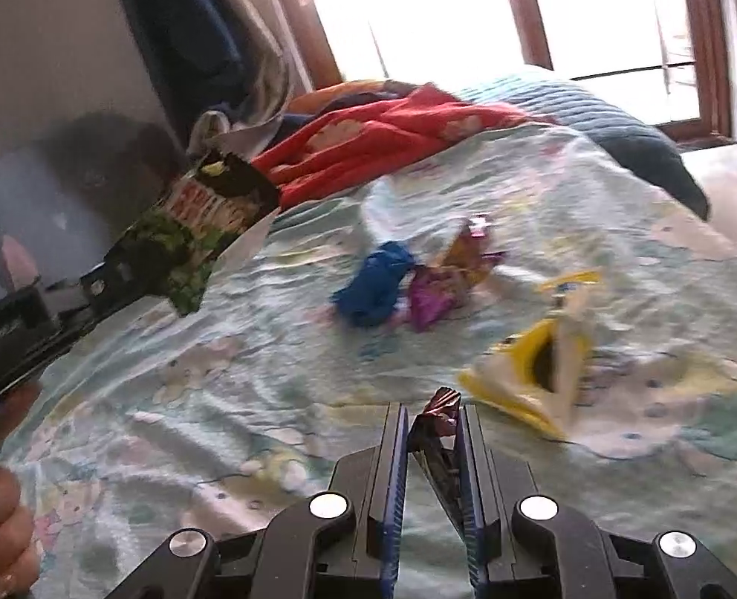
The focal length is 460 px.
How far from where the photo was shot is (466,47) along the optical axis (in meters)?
1.562

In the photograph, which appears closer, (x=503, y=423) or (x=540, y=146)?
(x=503, y=423)

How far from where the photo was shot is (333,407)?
294 millimetres

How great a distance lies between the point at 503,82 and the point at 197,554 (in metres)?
1.427

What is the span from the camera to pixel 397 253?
13.32 inches

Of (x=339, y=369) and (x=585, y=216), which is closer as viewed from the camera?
(x=339, y=369)

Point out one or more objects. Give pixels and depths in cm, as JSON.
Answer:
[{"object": "dark brown wrapper", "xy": [436, 436], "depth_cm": 12.5}]

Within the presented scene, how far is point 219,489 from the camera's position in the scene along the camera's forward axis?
270 millimetres

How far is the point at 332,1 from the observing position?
1472mm

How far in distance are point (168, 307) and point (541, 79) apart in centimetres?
113.0

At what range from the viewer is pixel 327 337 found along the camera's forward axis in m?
0.360

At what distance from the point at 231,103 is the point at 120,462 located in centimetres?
121.0

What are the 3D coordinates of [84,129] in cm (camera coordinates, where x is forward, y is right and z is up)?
(134.1, -105.5, 60.6)

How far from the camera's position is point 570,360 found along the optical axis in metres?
0.228

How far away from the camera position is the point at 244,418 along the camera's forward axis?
0.316 m

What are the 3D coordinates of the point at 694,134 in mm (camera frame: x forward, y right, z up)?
(1583, 1449, 775)

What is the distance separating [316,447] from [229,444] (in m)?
0.072
